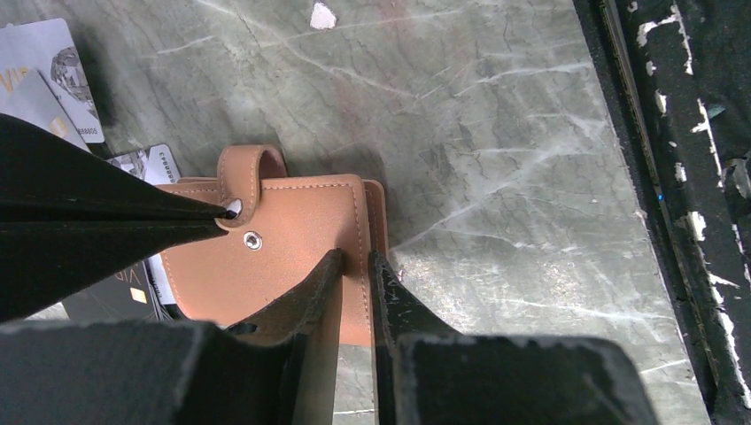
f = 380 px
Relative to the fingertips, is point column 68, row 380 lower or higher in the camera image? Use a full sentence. In the camera image, point column 68, row 380 appears lower than the fingertips.
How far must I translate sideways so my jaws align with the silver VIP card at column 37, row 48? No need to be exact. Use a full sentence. Relative to the jaws, the side-to-side position of the silver VIP card at column 37, row 48 is 15 cm left.
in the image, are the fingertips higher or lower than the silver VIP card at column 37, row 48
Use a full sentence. The fingertips are lower in the image.
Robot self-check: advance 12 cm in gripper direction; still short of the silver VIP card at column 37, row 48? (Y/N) N.
